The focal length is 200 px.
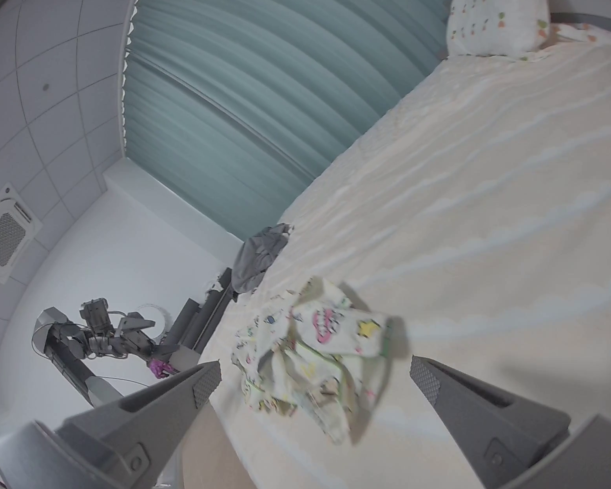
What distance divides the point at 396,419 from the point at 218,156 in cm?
230.5

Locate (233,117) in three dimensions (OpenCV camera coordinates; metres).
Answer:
(-0.625, -1.113, 1.567)

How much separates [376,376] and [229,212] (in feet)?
8.721

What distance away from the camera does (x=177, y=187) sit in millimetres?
2518

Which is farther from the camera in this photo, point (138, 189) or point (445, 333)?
point (138, 189)

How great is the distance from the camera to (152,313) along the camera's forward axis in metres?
2.192

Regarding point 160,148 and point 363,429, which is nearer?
point 363,429

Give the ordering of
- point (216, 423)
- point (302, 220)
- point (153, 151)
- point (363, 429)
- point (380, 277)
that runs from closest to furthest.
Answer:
point (363, 429) → point (380, 277) → point (216, 423) → point (302, 220) → point (153, 151)

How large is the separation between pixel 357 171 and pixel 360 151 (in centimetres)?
27.9

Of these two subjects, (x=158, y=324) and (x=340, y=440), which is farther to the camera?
(x=158, y=324)

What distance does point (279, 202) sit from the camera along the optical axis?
2.145 metres

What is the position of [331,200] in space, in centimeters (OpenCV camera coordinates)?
(8.8, -15.2, 68.9)

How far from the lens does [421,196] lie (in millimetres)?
273

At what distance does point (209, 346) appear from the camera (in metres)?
0.973

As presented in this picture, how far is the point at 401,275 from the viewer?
0.713 feet

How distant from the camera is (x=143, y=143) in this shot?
2.089m

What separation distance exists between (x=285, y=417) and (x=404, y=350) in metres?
0.187

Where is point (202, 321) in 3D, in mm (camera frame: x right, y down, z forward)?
(-1307, 948, 2289)

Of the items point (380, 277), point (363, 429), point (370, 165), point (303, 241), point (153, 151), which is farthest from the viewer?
point (153, 151)

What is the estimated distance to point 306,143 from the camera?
1.583 metres

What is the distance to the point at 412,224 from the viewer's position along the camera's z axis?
0.253m

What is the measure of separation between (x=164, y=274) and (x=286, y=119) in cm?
239.2

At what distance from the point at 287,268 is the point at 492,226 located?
54.6 cm
